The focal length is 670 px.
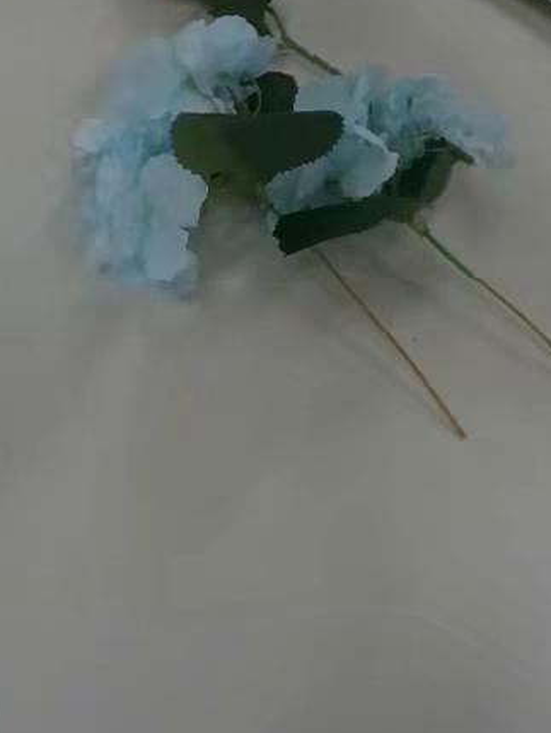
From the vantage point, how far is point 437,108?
39.7 cm

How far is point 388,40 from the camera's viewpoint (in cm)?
54.2

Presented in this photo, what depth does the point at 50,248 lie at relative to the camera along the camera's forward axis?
375 millimetres

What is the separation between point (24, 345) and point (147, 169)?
111 millimetres

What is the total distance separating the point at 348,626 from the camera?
33.8 cm

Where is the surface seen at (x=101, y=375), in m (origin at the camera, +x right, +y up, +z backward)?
(-0.091, -0.005, -0.354)

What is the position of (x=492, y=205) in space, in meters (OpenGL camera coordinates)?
(0.163, 0.122, -0.494)

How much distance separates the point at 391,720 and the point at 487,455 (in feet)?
0.51

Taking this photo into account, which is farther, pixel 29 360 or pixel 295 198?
pixel 295 198

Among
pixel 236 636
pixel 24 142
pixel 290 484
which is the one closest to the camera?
pixel 236 636

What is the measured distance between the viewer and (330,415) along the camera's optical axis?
0.38 m

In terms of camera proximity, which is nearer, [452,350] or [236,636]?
[236,636]

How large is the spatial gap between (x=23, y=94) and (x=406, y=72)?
0.981 ft

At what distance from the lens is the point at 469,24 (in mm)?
585

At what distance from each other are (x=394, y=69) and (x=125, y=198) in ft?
0.99

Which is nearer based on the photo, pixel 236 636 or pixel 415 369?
pixel 236 636

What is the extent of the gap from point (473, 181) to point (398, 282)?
0.415ft

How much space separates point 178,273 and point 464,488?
0.21 m

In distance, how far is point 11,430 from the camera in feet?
1.08

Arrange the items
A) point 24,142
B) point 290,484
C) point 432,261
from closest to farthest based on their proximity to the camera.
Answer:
1. point 290,484
2. point 24,142
3. point 432,261

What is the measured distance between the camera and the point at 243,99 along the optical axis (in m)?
0.38

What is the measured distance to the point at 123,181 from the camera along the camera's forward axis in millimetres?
337

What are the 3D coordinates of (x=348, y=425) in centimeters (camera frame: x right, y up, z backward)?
(4.2, -3.3, -38.4)
